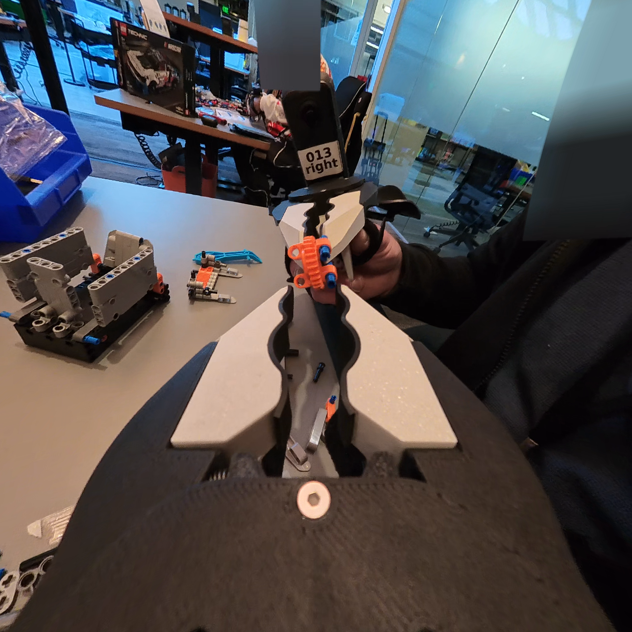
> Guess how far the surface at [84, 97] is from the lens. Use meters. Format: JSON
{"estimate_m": 3.485}
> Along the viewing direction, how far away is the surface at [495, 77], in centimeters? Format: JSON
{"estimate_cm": 190.9}
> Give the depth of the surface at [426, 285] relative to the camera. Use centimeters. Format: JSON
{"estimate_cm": 34.6}
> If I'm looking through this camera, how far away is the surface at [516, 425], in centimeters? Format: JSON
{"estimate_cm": 23.3}
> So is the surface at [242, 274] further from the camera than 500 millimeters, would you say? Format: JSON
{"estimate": false}
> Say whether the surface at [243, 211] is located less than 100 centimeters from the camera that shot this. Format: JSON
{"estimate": true}
